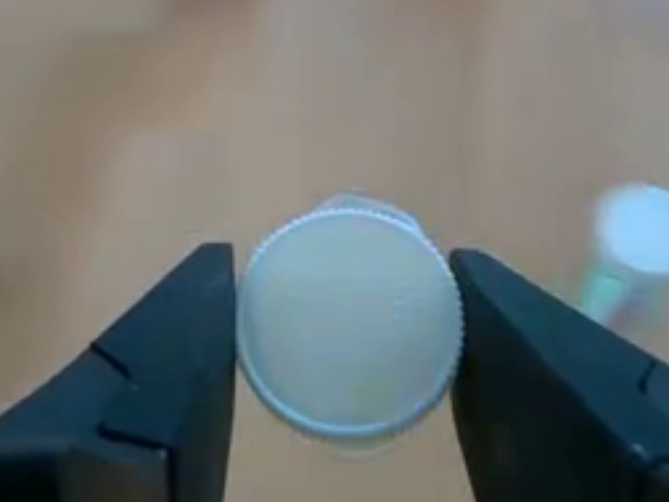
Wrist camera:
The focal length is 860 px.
<question>Quick check: width of the white medicine bottle in inches? Tell me briefly.</question>
<answer>1.0 inches or so.</answer>
